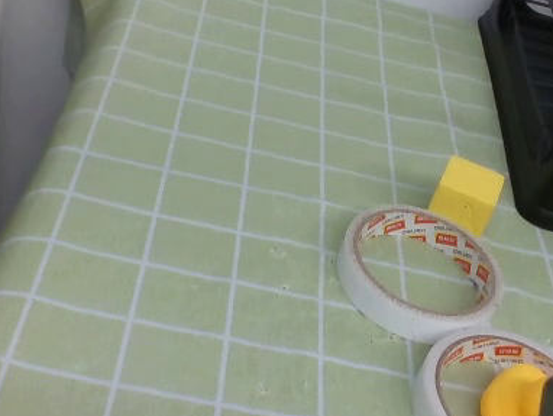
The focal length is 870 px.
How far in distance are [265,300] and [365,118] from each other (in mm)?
212

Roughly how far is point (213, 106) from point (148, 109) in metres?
0.05

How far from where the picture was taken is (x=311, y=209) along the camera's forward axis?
1.740 ft

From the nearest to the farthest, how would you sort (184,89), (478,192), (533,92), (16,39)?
(478,192) < (184,89) < (533,92) < (16,39)

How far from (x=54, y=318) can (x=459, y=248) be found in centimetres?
24.1

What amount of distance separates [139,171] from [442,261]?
18.8cm

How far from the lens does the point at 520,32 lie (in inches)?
29.62

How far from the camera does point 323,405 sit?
417 millimetres

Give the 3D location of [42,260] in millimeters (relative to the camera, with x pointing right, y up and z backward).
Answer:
(-119, -27, -446)

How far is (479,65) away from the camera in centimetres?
73.2

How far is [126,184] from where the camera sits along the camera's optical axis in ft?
1.66

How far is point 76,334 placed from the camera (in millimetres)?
414

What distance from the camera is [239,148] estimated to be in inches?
22.08

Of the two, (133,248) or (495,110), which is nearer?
(133,248)

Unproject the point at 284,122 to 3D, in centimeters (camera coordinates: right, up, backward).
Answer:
(0.5, 5.8, -59.6)

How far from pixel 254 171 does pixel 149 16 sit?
0.616 feet

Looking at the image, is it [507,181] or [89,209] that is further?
[507,181]

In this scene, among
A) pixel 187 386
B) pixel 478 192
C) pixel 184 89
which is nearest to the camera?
pixel 187 386

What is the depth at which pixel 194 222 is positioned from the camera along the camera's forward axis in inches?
19.52

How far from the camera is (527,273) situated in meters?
0.53

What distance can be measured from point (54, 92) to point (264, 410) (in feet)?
1.90

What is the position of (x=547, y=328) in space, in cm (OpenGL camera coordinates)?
(15.4, -6.8, -50.0)

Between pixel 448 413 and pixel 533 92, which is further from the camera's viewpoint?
pixel 533 92
